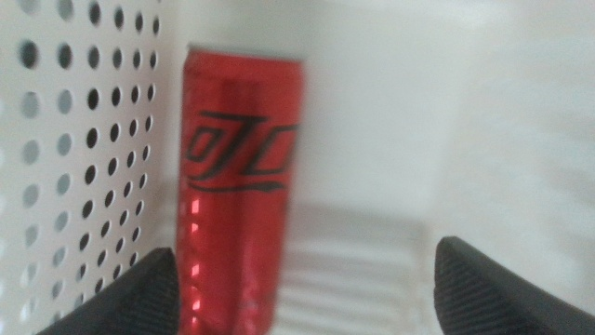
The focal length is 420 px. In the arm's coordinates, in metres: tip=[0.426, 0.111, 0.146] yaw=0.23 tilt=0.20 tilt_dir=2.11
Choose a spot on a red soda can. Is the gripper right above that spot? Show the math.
Red soda can: pixel (240, 186)
Where the gripper would land: (318, 186)
Offset right in the image ≈ -0.036 m
Offset up in the image ≈ 0.008 m
Image right, in the arm's axes = (cos(yaw), sin(yaw)) = (cos(0.23), sin(0.23)) = (0.974, 0.228)
Image up, in the arm's axes = (-sin(yaw), cos(yaw)) = (-0.228, 0.974)
Move = offset right * image right + offset up * image up = -0.036 * (0.974, 0.228) + 0.008 * (-0.228, 0.974) = (-0.037, 0.000) m
New position = tip + move = (0.426, 0.111) + (-0.037, 0.000) = (0.389, 0.111) m
Length of the move = sqrt((-0.037)^2 + 0.000^2) = 0.037 m
Lined up (within 0.02 m)? 0.037 >= 0.02, so no
